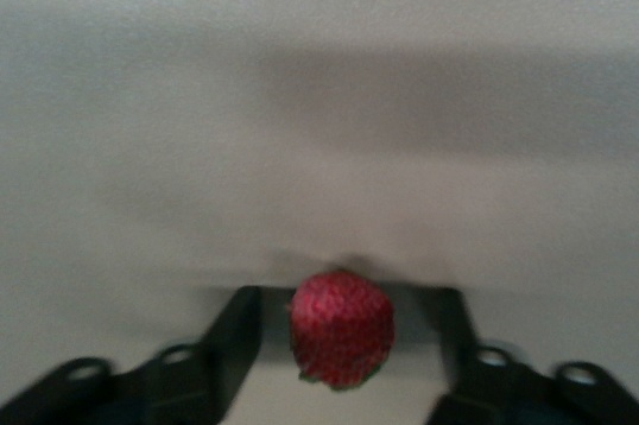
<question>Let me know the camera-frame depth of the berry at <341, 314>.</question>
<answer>It's roughly 12.9 centimetres from the lens.</answer>
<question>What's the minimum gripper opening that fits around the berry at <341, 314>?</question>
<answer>About 3.0 centimetres, judging by the image.</answer>
